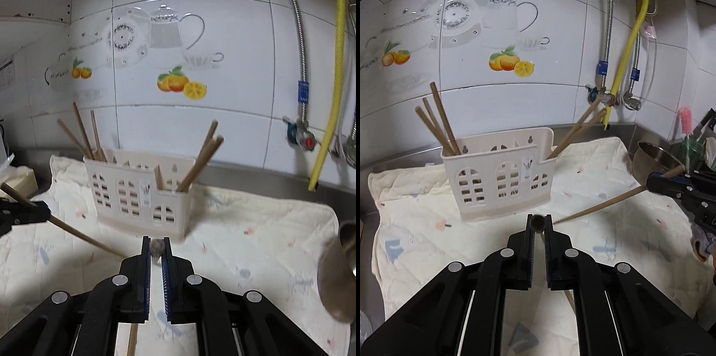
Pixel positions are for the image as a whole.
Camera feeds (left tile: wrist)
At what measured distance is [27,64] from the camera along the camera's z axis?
382mm

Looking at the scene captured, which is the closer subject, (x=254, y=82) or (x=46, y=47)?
(x=254, y=82)

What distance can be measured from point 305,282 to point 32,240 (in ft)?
1.744

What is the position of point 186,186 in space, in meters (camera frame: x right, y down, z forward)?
(0.013, 0.013, 0.283)

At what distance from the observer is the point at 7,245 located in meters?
0.271

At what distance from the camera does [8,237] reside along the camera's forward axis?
0.957ft

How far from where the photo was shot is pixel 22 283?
20.9 cm

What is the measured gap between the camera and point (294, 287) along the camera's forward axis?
244 millimetres

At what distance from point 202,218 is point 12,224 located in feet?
1.122

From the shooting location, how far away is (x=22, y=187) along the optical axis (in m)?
0.435

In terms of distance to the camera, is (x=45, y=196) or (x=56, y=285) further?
(x=45, y=196)

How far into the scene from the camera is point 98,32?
1.061ft

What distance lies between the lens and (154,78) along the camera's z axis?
35.8 cm

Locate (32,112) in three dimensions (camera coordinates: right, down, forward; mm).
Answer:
(-442, -219, 457)

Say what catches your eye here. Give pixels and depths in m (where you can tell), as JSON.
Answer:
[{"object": "white tiled wall", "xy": [249, 74], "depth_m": 0.313}, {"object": "wooden chopstick", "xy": [83, 236]}, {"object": "yellow pipe", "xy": [335, 105]}]

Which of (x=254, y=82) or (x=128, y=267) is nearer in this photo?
(x=128, y=267)

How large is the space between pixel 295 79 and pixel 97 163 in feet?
1.314

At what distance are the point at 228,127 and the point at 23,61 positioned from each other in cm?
62.6
